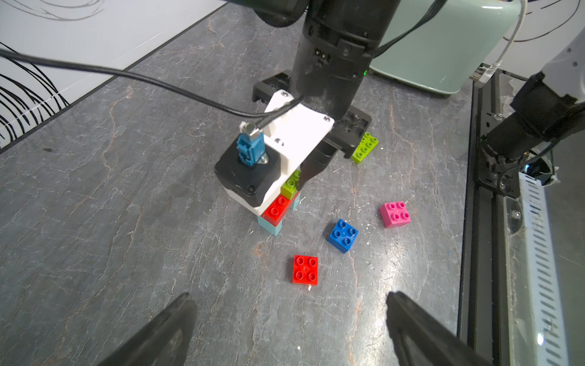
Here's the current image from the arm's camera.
**Are the parallel jaws to the left of the pink brick at x=395, y=214?**
Yes.

**Is the gripper to the right or left of the blue brick at x=344, y=234 in the image?**
Left.

